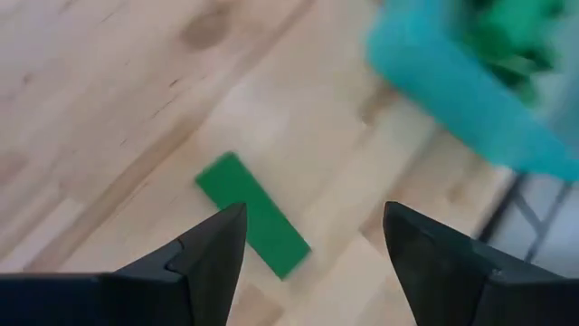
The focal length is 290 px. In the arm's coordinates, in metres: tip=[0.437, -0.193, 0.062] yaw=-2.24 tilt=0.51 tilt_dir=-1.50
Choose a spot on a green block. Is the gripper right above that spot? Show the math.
Green block: pixel (254, 213)
Where the gripper would land: (266, 197)
Offset right in the picture ≈ -0.007 m
Offset up in the picture ≈ -0.009 m
Picture right, in the arm's axes = (cos(yaw), sin(yaw)) = (cos(-2.24), sin(-2.24)) = (-0.620, -0.784)
Picture up, in the arm's axes = (-sin(yaw), cos(yaw)) = (0.784, -0.620)
Move = offset right * picture right + offset up * picture up = -0.007 * (-0.620, -0.784) + (-0.009) * (0.784, -0.620) = (-0.003, 0.011) m
Target = tip + move = (0.437, -0.193) + (-0.003, 0.011) = (0.434, -0.182) m
Distance to move = sqrt((-0.003)^2 + 0.011^2) = 0.011 m
Lined up (within 0.02 m)? 0.011 < 0.02, so yes
